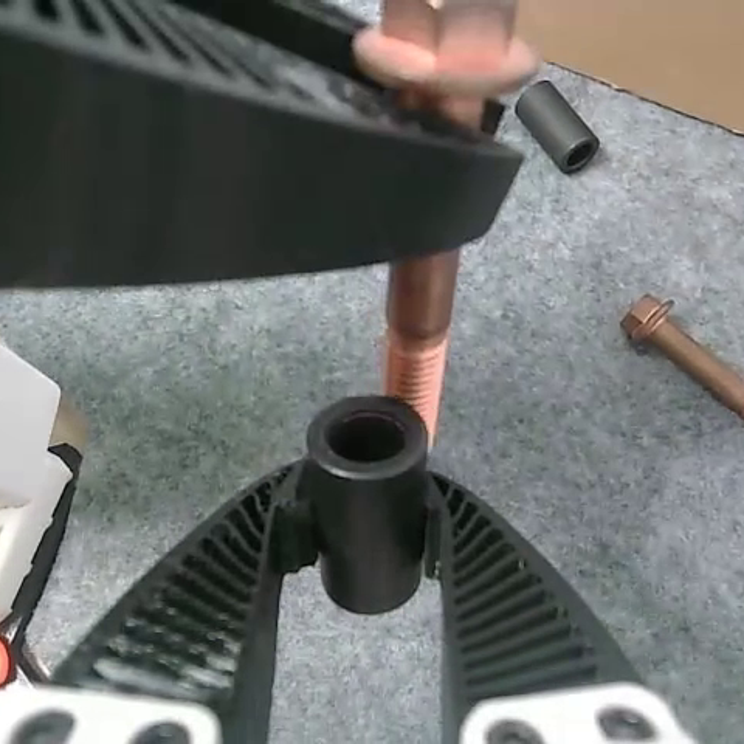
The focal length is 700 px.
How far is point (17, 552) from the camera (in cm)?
21.0
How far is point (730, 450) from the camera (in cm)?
23.2
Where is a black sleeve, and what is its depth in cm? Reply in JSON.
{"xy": [368, 502], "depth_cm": 10.6}
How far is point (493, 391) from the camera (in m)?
0.24
